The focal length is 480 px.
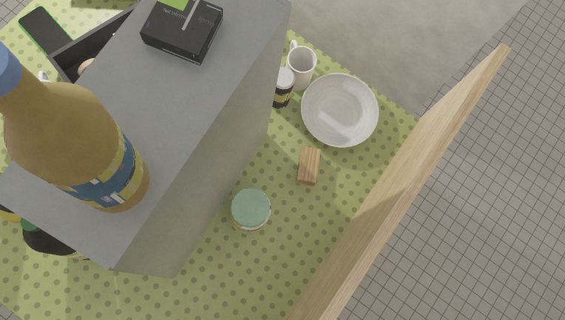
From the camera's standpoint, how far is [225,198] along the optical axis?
110.6cm

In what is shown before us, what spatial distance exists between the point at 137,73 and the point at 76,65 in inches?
26.30

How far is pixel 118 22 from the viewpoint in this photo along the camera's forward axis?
113.4 centimetres

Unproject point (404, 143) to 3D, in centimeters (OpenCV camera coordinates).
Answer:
(29.5, -3.9, 114.9)

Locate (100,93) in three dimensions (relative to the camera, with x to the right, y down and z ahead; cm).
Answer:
(-21.6, -8.0, 57.3)

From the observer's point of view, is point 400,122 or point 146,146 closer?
point 146,146

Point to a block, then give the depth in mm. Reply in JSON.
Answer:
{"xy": [307, 165], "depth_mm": 1109}

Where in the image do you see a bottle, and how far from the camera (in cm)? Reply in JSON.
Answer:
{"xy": [61, 132], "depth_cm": 33.3}

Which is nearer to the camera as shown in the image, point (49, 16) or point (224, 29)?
point (224, 29)

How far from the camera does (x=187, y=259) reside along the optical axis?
1.07m

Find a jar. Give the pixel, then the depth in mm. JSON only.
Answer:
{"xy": [249, 210], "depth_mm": 992}

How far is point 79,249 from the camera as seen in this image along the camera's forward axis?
1.724 ft

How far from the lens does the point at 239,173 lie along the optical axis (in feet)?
3.55

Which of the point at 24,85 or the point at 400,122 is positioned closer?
the point at 24,85

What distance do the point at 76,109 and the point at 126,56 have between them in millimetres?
265

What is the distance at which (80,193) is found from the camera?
42.3 cm

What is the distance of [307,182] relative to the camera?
3.655 feet

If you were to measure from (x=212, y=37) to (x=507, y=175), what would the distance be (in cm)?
169.6

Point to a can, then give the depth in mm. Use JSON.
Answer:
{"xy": [283, 88], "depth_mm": 1053}

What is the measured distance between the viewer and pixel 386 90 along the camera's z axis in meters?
1.69

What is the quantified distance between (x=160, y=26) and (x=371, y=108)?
705 mm
